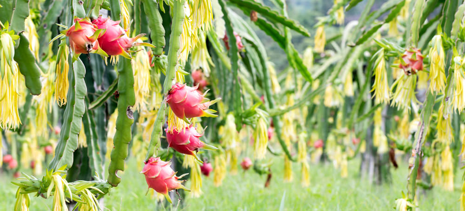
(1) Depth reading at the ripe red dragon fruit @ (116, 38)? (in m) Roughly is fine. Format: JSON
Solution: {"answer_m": 1.3}
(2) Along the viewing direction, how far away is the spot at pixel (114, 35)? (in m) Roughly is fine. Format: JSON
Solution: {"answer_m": 1.3}
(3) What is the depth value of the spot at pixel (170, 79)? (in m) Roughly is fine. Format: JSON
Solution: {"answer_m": 1.3}
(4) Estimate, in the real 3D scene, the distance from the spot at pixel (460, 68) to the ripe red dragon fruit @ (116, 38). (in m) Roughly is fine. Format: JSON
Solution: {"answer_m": 1.1}
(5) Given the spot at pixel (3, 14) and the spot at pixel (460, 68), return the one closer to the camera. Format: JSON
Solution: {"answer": "spot at pixel (3, 14)"}
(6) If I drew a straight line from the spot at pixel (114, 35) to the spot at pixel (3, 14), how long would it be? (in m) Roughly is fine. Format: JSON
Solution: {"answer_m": 0.4}
